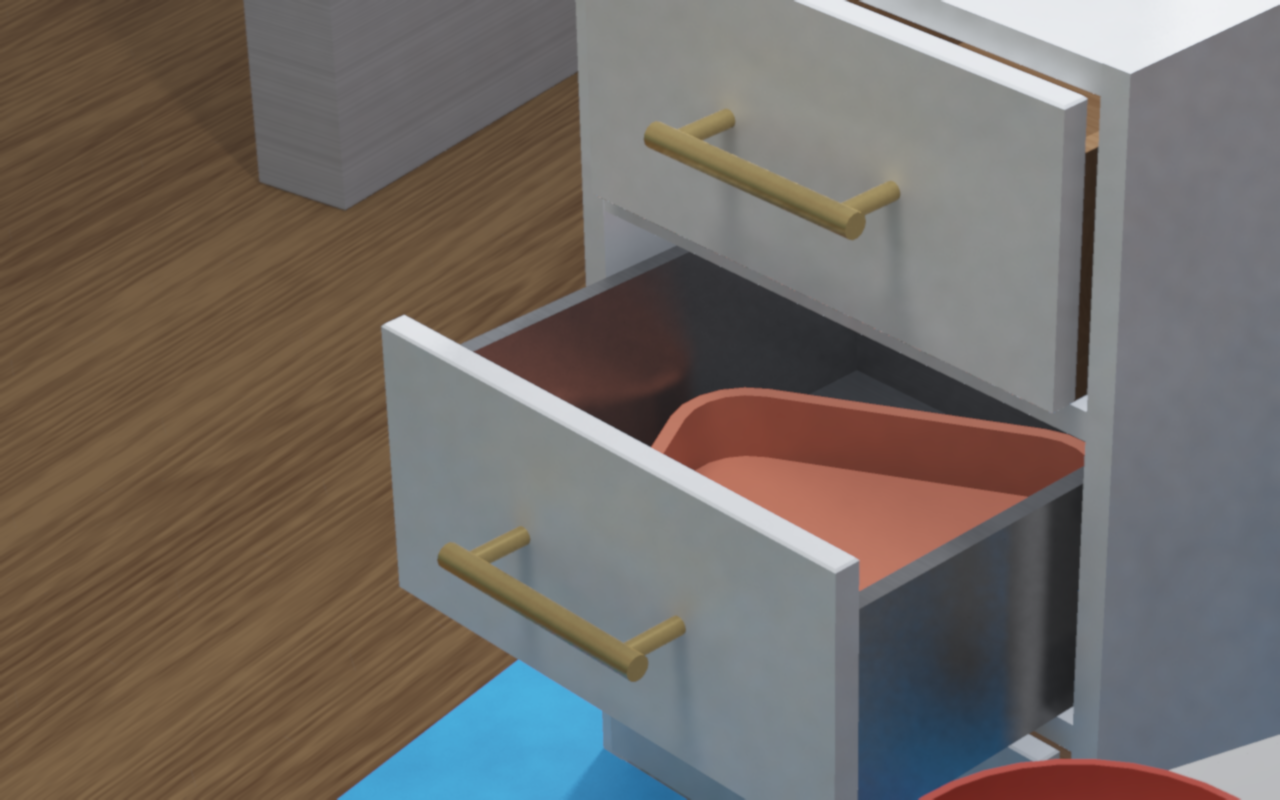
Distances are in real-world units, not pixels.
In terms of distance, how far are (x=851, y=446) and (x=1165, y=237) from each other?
0.278m

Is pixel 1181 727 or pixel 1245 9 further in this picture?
pixel 1181 727

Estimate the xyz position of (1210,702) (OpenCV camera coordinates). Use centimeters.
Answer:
(22.6, 12.0, 141.8)

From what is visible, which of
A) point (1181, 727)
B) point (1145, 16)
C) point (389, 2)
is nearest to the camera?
point (1145, 16)

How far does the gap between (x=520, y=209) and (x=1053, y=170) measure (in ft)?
7.421

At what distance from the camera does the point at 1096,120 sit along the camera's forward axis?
4.952 feet

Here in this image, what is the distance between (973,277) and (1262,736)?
10.58 inches

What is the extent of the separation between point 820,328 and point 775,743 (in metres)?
0.316

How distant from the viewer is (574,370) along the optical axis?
1.482 metres

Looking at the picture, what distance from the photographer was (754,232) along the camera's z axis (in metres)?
1.395

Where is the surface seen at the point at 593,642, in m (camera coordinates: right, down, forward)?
(-0.017, 0.089, 1.316)

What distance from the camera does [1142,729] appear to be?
139.0cm

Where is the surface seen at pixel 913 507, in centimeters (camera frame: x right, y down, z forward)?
(11.5, 4.5, 150.6)

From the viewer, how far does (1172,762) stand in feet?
4.641

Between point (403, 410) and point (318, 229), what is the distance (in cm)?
207.4

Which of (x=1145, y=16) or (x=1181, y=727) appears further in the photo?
(x=1181, y=727)

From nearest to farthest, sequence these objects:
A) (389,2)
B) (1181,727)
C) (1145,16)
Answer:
(1145,16)
(1181,727)
(389,2)

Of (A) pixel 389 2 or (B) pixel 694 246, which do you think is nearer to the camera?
(B) pixel 694 246

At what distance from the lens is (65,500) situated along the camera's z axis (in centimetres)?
305.4

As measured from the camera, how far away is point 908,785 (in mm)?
1330

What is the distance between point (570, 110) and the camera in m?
3.690

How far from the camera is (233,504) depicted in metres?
3.042

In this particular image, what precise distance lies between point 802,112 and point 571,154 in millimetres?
2264
